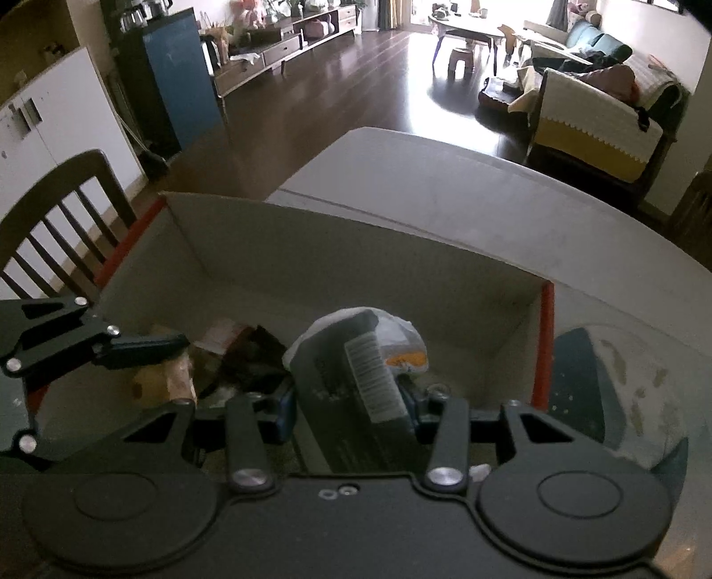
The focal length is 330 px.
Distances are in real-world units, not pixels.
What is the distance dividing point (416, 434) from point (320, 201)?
0.985 feet

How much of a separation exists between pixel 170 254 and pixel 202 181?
157.5 centimetres

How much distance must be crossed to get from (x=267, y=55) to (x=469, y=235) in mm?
2551

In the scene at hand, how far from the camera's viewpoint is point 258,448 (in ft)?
0.234

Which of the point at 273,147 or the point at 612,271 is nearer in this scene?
the point at 612,271

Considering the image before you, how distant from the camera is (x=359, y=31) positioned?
113.86 inches

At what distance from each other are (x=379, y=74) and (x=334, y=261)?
2.735 meters

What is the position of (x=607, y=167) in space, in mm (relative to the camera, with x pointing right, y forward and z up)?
(1330, 1223, 726)

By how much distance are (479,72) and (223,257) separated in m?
3.233

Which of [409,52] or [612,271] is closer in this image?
[612,271]

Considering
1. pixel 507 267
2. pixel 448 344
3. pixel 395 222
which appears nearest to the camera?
pixel 507 267

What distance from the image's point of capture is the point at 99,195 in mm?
1315

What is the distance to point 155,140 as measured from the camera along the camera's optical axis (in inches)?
65.00

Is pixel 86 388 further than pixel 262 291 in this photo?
No

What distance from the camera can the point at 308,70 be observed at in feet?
7.542

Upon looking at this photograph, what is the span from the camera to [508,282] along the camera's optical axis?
0.577 feet

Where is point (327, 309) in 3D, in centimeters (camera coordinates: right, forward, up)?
(-1.9, 27.4, -0.1)

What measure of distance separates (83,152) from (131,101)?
5.001 ft

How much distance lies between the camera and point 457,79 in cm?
221.2

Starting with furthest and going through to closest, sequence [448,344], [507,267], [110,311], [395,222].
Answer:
[395,222] > [448,344] > [110,311] > [507,267]

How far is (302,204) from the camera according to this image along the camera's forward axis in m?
0.352

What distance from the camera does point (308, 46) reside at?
2.291m

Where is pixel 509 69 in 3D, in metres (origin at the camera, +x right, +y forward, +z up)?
(1.318, 1.990, 1.971)
